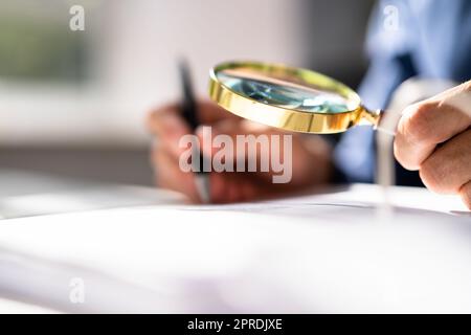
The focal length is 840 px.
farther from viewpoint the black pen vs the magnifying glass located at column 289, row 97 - The black pen
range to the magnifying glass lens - 44.5 cm
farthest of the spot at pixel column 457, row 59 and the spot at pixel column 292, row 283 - The spot at pixel column 457, row 59
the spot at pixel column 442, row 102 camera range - 39.0 cm
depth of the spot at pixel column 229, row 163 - 58.3 cm
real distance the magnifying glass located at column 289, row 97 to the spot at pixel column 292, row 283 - 11.3 cm
